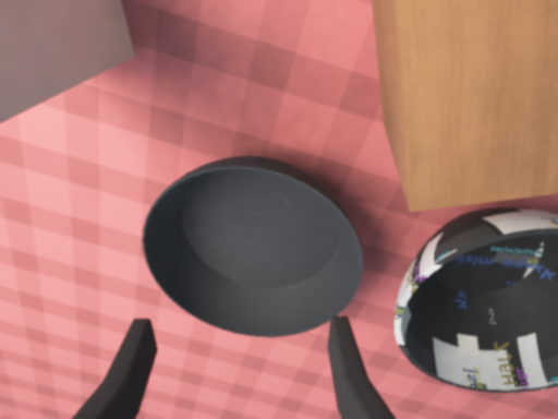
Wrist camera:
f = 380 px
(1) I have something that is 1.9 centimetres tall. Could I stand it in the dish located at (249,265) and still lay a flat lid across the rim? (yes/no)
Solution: yes
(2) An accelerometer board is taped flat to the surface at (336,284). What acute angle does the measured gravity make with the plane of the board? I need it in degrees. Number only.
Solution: 20
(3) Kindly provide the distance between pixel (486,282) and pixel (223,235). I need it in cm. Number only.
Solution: 18.5
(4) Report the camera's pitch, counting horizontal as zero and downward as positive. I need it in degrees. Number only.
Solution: 56
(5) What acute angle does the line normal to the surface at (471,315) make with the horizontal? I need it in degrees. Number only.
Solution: 32
